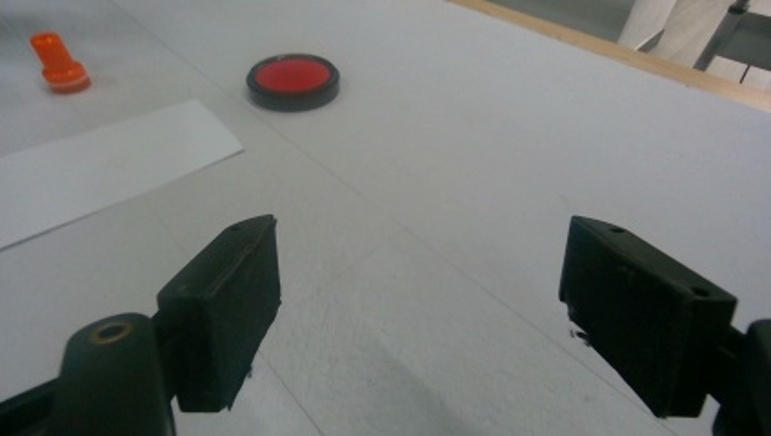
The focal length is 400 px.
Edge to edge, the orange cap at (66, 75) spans 0.9 in.
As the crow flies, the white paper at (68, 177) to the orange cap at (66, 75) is 4.3 in.
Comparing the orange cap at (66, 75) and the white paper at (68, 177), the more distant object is the orange cap.
